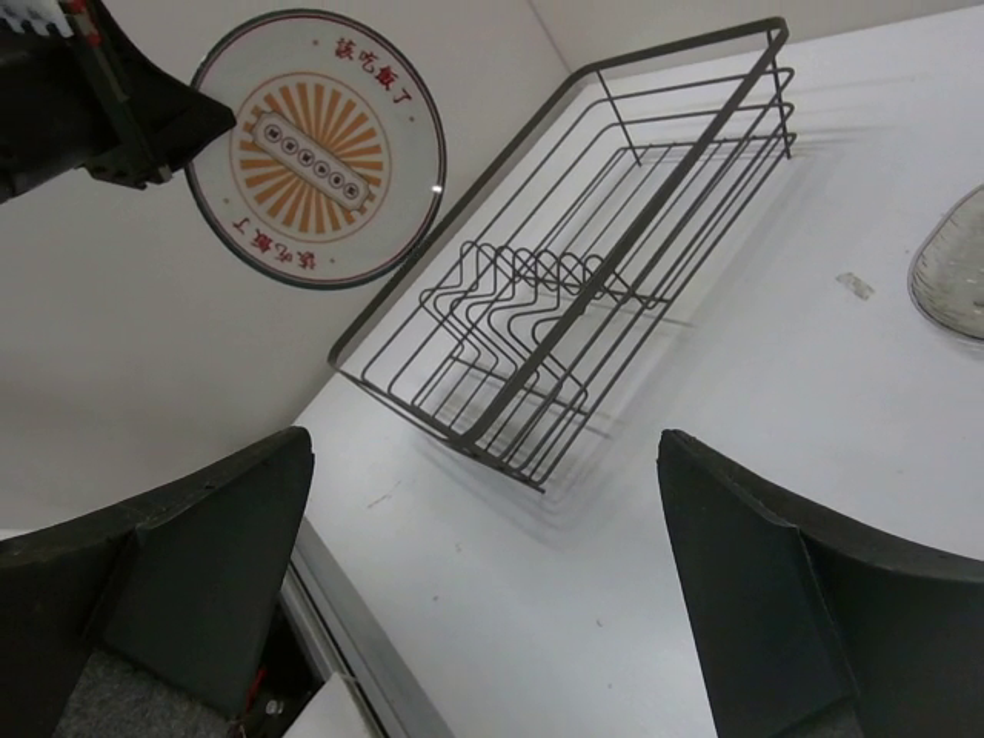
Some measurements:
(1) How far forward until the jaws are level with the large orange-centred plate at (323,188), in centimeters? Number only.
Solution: 31.8
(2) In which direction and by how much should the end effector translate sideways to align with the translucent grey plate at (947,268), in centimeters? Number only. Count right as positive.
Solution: +27.4
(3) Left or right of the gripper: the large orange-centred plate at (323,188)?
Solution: left
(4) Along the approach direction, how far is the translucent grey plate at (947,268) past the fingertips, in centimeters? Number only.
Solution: 20.0
